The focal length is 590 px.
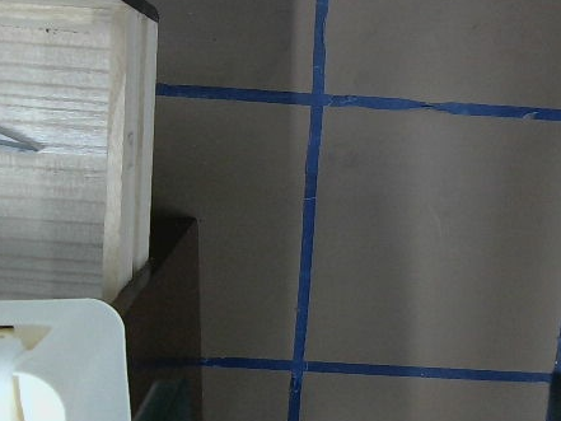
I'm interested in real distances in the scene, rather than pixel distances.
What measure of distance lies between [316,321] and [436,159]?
0.178 m

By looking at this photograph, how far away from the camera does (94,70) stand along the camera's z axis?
14.51 inches

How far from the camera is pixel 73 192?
1.265 feet

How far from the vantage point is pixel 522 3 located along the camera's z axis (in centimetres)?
46.0

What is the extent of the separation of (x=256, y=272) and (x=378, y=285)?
4.26 inches

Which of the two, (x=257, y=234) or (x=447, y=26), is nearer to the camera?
(x=447, y=26)

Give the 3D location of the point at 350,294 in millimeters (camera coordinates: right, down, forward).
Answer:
(62, 74, 526)

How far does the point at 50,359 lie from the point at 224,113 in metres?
0.289

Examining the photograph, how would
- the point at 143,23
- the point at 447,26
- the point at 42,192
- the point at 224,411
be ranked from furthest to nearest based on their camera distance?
the point at 224,411, the point at 447,26, the point at 42,192, the point at 143,23

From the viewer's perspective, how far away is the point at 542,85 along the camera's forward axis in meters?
0.475

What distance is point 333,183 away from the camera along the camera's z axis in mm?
502

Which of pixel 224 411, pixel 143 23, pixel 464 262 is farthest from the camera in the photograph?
pixel 224 411

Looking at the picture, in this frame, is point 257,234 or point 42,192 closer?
point 42,192

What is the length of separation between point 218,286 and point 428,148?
0.218 metres

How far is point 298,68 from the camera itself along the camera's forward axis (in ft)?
1.575

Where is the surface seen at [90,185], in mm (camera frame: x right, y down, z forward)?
(-120, -16, 384)

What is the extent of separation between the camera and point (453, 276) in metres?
0.519

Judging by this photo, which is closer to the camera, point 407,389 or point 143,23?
point 143,23

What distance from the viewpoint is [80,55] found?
0.368 m

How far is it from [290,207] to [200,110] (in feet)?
0.367

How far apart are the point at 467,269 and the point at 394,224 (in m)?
0.077

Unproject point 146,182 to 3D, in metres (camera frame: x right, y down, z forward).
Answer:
(-0.083, -0.018, 0.375)

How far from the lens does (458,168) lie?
49.5 cm
